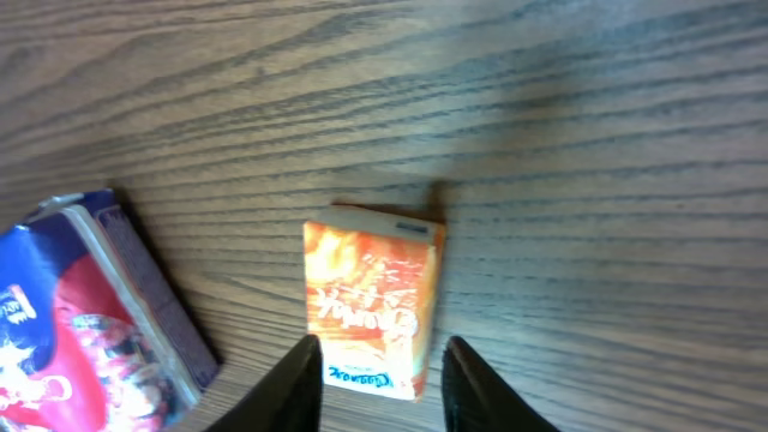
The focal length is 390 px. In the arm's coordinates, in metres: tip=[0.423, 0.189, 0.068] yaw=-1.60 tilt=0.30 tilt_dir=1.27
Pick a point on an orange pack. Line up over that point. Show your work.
Orange pack: at (372, 250)
Going straight down, the gripper lands at: (412, 285)
Gap right in the image ≈ -0.013 m
Gap up in the image ≈ 0.011 m
Image right, in the arm's axes = (cos(yaw), sin(yaw)) = (cos(-1.60), sin(-1.60)) = (-0.029, -1.000)
Image up, in the arm's axes = (-sin(yaw), cos(yaw)) = (1.000, -0.029)
Move = gap right · image right + gap up · image up = -0.013 · (-0.029, -1.000) + 0.011 · (1.000, -0.029) = (0.011, 0.013) m
New position = tip + move = (0.423, 0.189) + (0.011, 0.013) = (0.434, 0.202) m
Length of the move = √(0.011² + 0.013²) = 0.017 m
Lined up already (within 0.02 m)? 0.017 < 0.02, so yes
